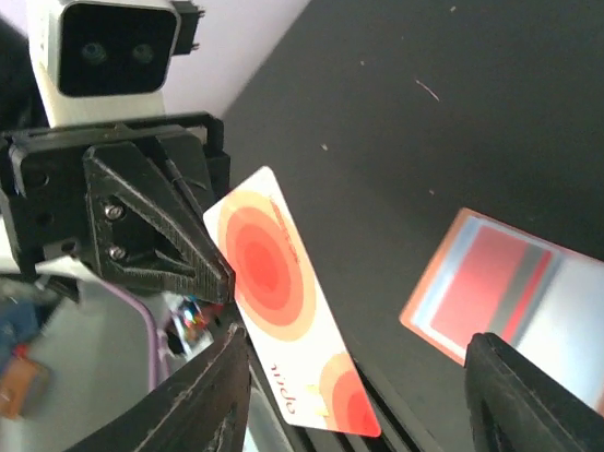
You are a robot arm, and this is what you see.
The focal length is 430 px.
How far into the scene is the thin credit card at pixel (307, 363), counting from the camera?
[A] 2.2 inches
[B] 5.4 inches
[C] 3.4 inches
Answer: [B] 5.4 inches
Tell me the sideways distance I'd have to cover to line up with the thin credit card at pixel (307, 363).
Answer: left 0.6 inches
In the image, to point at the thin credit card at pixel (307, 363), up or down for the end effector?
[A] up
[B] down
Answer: [B] down
